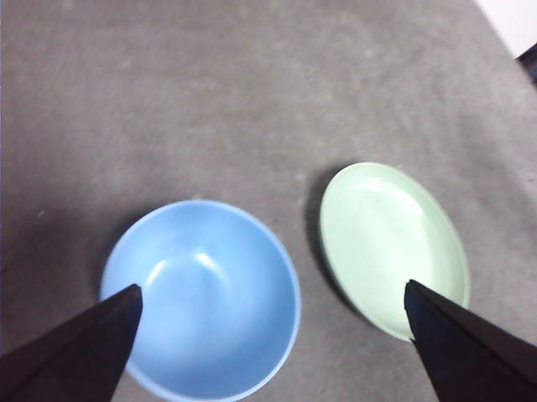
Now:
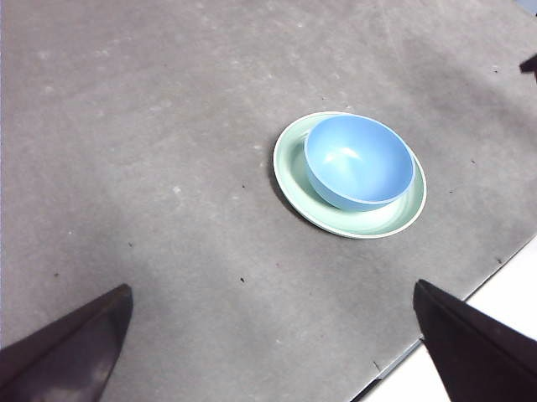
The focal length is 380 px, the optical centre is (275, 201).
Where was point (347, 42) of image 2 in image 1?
[409, 92]
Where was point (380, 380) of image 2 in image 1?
out of view
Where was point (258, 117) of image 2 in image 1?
[307, 141]
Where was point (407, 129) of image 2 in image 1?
[449, 212]
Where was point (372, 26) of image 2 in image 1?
[434, 85]
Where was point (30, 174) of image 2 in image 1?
[7, 109]
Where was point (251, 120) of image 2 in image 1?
[299, 141]
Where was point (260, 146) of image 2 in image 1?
[303, 177]
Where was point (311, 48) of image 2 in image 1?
[374, 84]
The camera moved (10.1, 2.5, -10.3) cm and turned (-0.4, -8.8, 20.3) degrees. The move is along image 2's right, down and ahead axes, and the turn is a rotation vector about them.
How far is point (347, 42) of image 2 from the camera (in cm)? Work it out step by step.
Same point in image 1: (409, 92)
Lens distortion: small
Corrected for the turn = (409, 92) rotated by (0.4, 8.8, -20.3) degrees = (427, 30)
Parallax in x = 427 - 347 = 80 px
Pixels from centre = 427 - 275 = 152 px
Depth = (focal length * move right - pixels from centre * move ahead) / parallax = (380 * 10.1 - 152 * (-10.3)) / 80 = (3838 - (-1565.6)) / 80 = 5403.6 / 80 = 67.5 cm
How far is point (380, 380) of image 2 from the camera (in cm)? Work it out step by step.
Same point in image 1: out of view, so can't triangulate
Estimated depth: about 37.4 cm
